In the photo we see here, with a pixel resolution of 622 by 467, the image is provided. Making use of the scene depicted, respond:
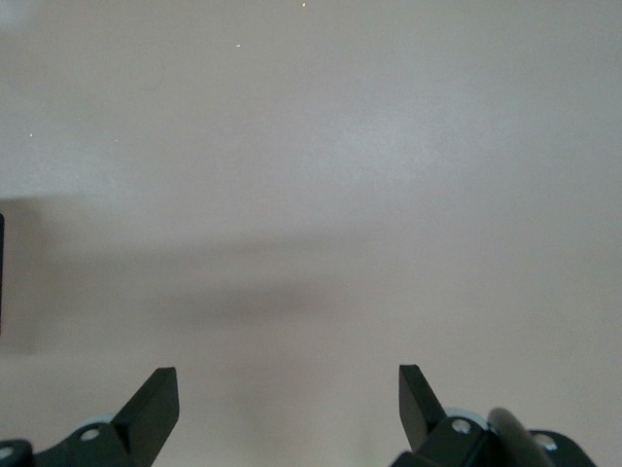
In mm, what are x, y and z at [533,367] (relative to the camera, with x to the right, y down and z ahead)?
(356, 214, 603)

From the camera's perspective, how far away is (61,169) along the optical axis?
1.974ft

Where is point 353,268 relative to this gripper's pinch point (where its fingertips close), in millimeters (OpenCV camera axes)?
(74, -7, 435)

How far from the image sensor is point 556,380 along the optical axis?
0.60 meters

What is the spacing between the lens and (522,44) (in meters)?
0.54

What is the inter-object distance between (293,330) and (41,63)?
0.58 meters

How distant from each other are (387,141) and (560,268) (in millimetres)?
335

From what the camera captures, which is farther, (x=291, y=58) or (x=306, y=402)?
(x=306, y=402)

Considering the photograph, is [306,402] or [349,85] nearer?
[349,85]

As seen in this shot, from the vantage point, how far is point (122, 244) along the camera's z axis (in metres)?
0.61

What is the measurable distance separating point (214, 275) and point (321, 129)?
28.7 centimetres

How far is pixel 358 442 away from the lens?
63.5cm

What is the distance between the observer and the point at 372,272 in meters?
0.60

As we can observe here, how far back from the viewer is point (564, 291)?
58.6 centimetres

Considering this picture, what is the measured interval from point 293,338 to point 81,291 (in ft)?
1.20

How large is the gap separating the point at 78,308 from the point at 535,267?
749mm

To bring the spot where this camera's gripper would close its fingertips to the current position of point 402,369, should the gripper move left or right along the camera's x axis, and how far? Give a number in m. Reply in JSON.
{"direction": "right", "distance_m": 0.045}

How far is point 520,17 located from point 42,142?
75.6 cm

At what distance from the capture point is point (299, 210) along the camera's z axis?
59.1 cm

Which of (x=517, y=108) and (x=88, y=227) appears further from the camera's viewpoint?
(x=88, y=227)

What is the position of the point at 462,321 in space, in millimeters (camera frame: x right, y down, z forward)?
(238, 138, 600)

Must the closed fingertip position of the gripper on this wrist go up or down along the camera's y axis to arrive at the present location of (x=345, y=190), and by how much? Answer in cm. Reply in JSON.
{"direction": "up", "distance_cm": 12.9}

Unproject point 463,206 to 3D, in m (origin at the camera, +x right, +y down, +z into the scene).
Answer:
(0.230, -0.044, 0.577)

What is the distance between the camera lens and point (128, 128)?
1.930ft

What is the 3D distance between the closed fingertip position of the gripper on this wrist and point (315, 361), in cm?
48.1
